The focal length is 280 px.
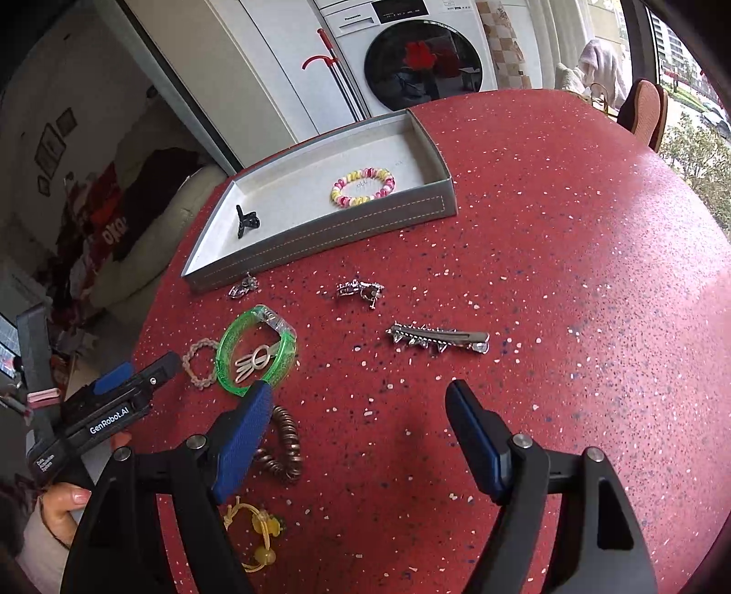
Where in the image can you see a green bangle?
(256, 349)

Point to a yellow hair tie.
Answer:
(256, 534)

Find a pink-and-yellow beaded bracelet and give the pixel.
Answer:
[362,186]

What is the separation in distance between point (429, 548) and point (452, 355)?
113 millimetres

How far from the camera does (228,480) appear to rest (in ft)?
0.212

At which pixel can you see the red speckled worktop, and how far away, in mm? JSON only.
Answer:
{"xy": [571, 274], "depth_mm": 150}

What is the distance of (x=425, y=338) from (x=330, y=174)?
0.860 ft

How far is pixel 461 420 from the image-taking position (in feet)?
0.307

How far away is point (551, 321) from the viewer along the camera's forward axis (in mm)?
142

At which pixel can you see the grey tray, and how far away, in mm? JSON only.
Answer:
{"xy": [320, 237], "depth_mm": 235}

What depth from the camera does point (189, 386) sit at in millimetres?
229

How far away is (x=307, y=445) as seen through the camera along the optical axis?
0.161 m

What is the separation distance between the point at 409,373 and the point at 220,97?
3.634ft

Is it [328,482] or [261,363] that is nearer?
[328,482]

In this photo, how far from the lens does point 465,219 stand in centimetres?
20.9

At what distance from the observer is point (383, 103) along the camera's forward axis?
96.7cm

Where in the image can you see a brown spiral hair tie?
[286, 443]

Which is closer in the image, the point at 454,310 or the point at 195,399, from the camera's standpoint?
the point at 454,310

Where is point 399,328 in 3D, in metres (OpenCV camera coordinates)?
(0.026, 0.010, 0.173)

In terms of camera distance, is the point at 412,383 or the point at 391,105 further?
the point at 391,105

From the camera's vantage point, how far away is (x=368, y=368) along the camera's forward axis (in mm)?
174

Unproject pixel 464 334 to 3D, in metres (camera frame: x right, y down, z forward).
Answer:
(0.060, 0.013, 0.151)

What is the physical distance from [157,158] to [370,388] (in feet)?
4.976
